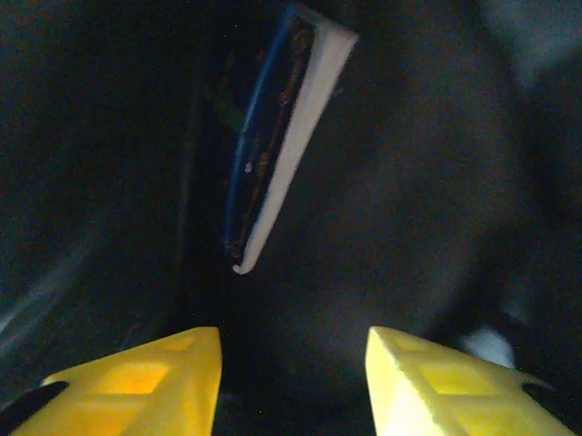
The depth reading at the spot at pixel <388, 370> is 7.9 centimetres.
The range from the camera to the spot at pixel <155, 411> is 5.7 centimetres.
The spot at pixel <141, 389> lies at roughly 7.4 centimetres from the camera.
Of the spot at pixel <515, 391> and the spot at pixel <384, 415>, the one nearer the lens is the spot at pixel <515, 391>.
